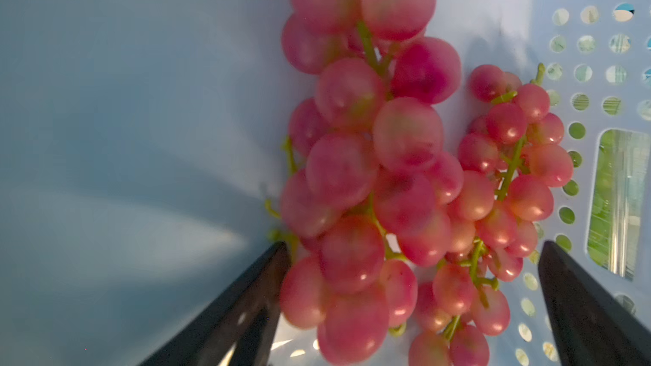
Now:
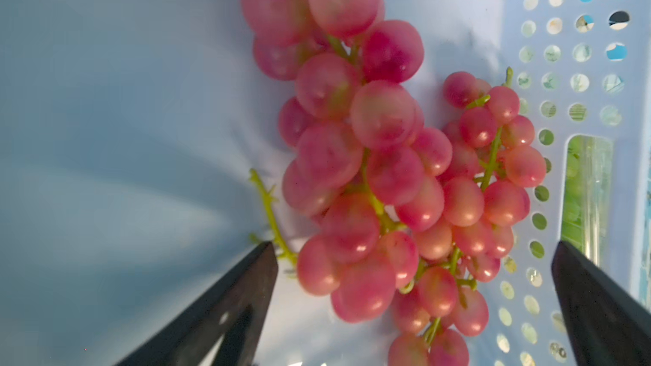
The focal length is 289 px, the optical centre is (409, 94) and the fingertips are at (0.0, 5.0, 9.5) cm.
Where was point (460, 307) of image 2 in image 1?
[481, 306]
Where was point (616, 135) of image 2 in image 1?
out of view
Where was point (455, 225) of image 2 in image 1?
[478, 220]
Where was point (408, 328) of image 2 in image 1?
[429, 326]
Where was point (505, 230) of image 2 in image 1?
[529, 226]
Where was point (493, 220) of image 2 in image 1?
[518, 214]
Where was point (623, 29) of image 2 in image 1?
out of view
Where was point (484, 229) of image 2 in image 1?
[509, 223]
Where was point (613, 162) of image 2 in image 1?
[649, 159]
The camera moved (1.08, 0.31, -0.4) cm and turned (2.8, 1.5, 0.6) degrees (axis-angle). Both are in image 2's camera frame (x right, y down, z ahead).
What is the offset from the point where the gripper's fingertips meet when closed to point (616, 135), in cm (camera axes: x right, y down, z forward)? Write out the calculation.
Same point in image 1: out of view, so can't triangulate
Depth ≈ 14.8 cm
Right of the camera = (x − centre x) × depth / focal length = (616 − 409) × 14.8 / 289 = 10.6 cm
Down from the camera = (y − centre y) × depth / focal length = (135 − 94) × 14.8 / 289 = 2.1 cm
Offset = (right, down, depth) − fingertips = (10.6, 2.1, 14.8) − (0.0, 5.0, 9.5) = (10.6, -2.9, 5.3) cm
Between the fingers? no
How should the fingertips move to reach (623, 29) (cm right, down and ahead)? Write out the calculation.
Same point in image 1: out of view, so can't triangulate
Depth ≈ 14.9 cm
Right of the camera ≈ 11.1 cm
Down from the camera ≈ -3.1 cm
Offset = (right, down, depth) − fingertips = (11.1, -3.1, 14.9) − (0.0, 5.0, 9.5) = (11.1, -8.1, 5.4) cm
Between the fingers? no
